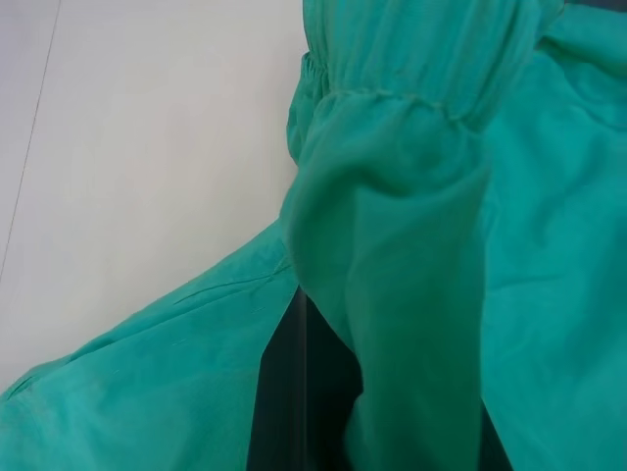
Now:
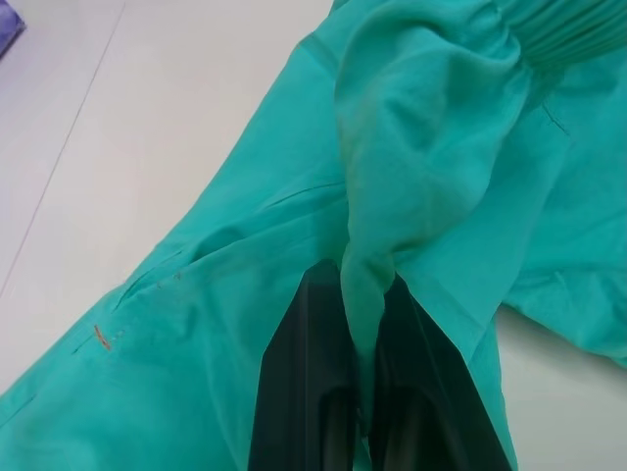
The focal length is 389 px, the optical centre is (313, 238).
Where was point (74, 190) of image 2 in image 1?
[57, 178]
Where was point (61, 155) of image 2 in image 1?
[39, 151]
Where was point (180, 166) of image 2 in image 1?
[143, 144]
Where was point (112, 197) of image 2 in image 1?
[90, 178]
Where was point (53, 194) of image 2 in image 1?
[40, 184]
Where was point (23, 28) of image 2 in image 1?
out of view
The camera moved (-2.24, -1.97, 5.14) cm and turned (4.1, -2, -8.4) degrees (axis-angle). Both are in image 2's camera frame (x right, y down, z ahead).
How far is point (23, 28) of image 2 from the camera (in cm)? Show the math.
Same point in image 1: out of view, so can't triangulate
Depth: about 35.1 cm
